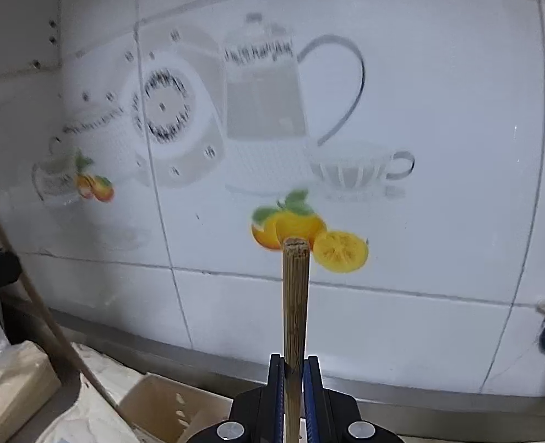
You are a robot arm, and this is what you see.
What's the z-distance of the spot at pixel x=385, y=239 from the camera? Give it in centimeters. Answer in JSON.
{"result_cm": 25.5}
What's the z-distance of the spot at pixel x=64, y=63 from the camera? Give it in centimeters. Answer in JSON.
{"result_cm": 30.4}
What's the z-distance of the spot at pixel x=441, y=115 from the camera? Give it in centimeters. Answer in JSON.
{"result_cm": 20.9}
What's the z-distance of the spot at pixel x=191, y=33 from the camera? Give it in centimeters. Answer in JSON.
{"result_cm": 25.0}
